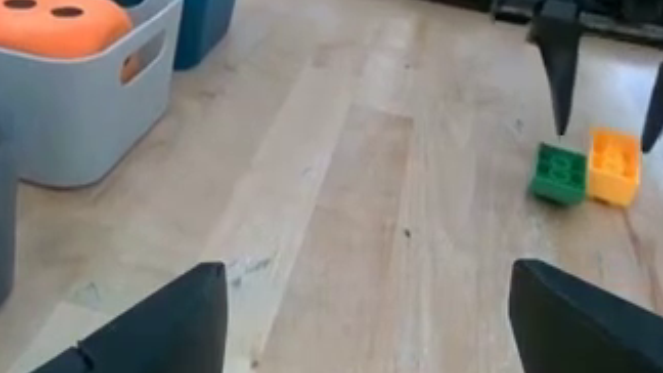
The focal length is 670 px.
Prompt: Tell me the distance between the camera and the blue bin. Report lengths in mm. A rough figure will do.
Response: 493

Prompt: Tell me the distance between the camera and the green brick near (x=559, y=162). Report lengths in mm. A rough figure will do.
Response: 426

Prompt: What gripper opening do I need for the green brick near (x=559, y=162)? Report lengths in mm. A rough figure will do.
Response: 29

